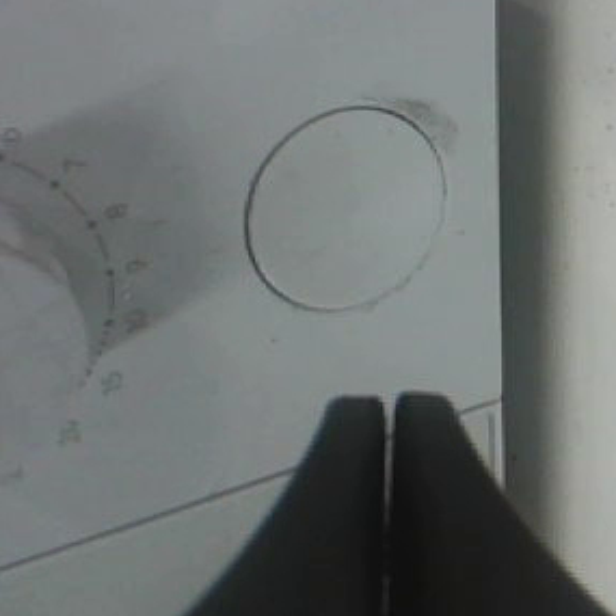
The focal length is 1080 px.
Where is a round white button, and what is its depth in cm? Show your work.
Location: (346, 210)
Edges: (268, 288), (424, 132)
Apparent size = sqrt((424 - 268)^2 + (288 - 132)^2) = 221 px
True size ≈ 3.6 cm
Distance from the camera = focal length * true size / apparent size = 1080 * 3.6 / 221 = 17.6 cm
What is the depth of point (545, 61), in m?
0.198
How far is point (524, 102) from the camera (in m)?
0.208
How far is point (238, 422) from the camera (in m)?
0.181
